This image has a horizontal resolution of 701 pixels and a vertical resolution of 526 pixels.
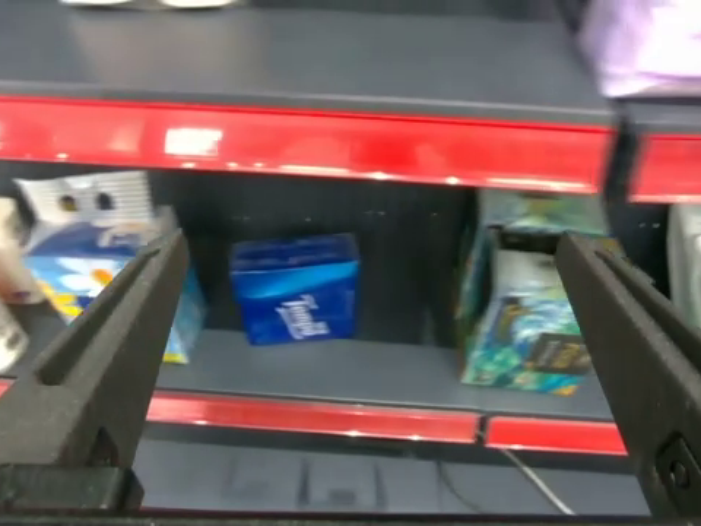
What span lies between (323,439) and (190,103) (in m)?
0.81

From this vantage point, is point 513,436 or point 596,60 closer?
point 596,60

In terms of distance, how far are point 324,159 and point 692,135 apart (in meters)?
0.22

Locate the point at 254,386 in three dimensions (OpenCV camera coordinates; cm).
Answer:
(-12.2, 16.0, 61.3)

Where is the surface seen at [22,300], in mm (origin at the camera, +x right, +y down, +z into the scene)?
(-480, 55, 685)

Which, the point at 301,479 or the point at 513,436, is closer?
the point at 513,436

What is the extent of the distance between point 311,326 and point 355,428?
5.53 inches

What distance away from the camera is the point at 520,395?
605 mm

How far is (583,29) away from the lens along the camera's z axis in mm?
342

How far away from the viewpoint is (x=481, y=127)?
0.29 metres

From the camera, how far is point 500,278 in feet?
1.57

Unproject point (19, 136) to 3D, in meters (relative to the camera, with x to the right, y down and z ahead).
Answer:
(-0.216, -0.083, 0.306)

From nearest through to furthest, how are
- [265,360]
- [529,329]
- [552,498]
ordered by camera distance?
[529,329] → [265,360] → [552,498]

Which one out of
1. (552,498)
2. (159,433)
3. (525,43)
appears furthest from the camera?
(159,433)

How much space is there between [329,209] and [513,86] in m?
0.46

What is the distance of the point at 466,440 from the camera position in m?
0.60

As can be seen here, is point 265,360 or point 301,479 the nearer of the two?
point 265,360

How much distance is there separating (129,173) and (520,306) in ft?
1.39

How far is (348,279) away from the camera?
1.882ft

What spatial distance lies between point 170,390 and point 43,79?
416 mm

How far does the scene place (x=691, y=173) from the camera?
29.3 cm

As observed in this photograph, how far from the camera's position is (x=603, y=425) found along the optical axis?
0.59m

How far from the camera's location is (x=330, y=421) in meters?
0.60
